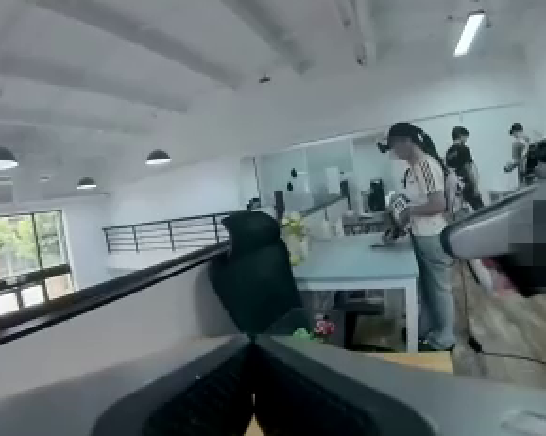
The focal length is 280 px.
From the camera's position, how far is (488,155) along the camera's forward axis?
438.2 centimetres

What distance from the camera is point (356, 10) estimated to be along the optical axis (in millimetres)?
3087

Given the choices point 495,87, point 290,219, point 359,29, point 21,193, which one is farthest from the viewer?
point 21,193

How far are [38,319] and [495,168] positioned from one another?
6016 mm

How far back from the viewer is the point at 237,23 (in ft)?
11.90

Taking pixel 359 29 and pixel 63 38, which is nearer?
pixel 63 38

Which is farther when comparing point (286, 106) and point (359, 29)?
point (286, 106)

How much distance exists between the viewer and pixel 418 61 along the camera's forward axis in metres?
4.58

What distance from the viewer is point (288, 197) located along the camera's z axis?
239.44 inches

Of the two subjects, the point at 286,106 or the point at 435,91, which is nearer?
the point at 435,91

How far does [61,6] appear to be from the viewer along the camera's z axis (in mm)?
2234

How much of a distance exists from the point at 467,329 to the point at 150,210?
264.61 inches

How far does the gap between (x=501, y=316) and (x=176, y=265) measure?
8.588ft

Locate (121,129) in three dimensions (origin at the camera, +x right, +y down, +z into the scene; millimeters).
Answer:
(-3528, -2067, 5957)

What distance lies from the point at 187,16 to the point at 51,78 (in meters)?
2.39

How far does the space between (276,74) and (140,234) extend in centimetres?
501.3

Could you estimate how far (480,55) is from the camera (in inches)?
162.63

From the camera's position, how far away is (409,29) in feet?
12.70

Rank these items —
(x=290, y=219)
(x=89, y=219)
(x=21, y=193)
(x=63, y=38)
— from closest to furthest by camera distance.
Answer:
(x=290, y=219), (x=63, y=38), (x=21, y=193), (x=89, y=219)

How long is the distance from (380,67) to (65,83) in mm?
5594

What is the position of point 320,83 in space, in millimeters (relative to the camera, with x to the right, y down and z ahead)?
(965, -2677, 5322)

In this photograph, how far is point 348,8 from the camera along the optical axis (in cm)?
305.1

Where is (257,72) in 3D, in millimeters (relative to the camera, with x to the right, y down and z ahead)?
(-297, -3052, 5530)
